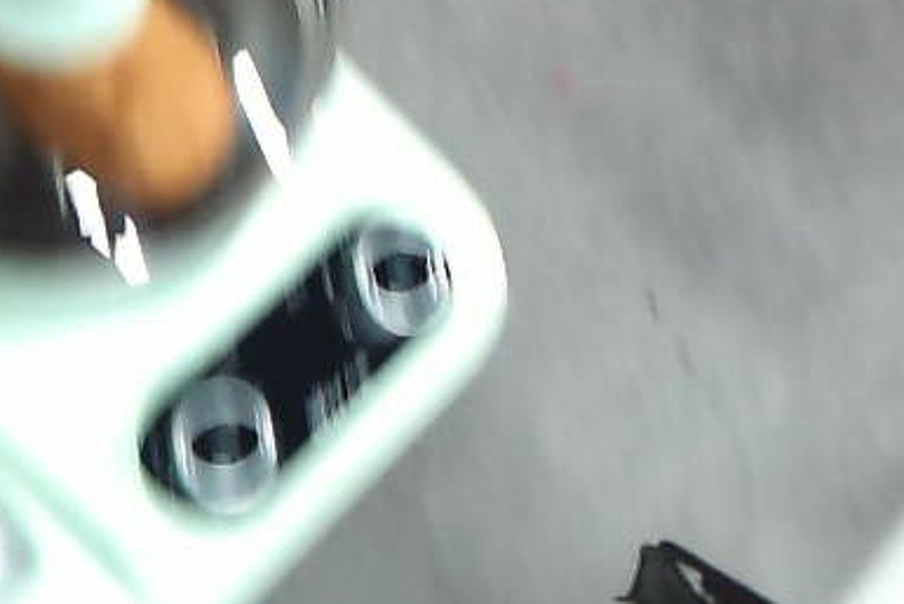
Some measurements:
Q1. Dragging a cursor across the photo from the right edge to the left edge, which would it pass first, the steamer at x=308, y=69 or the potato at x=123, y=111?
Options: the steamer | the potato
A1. the steamer

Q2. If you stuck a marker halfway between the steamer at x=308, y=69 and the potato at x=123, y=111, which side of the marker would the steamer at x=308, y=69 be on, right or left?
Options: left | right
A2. right

